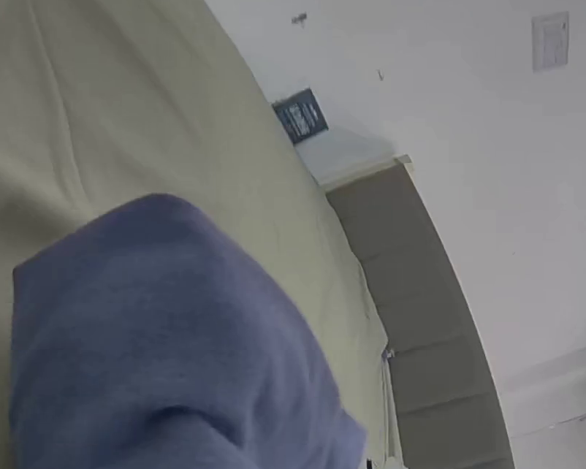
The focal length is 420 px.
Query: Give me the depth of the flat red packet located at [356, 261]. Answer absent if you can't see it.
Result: absent
